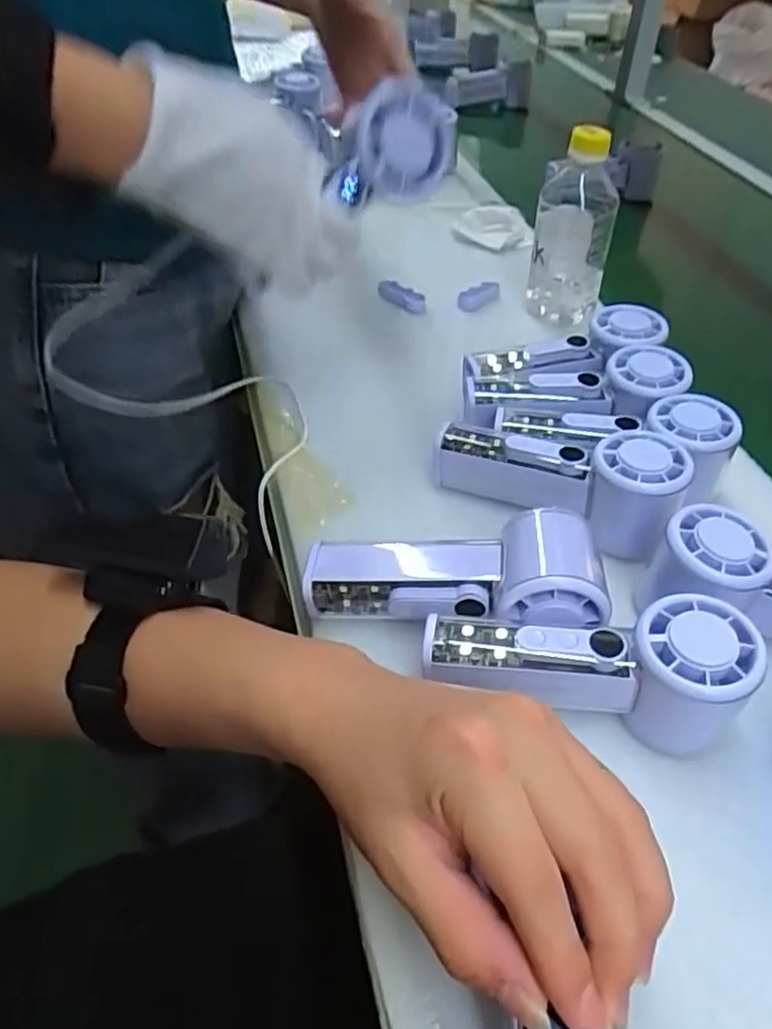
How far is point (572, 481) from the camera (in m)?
0.38
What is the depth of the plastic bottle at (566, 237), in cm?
57.4
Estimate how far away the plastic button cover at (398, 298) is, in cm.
59.6
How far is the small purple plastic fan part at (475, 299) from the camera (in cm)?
61.2
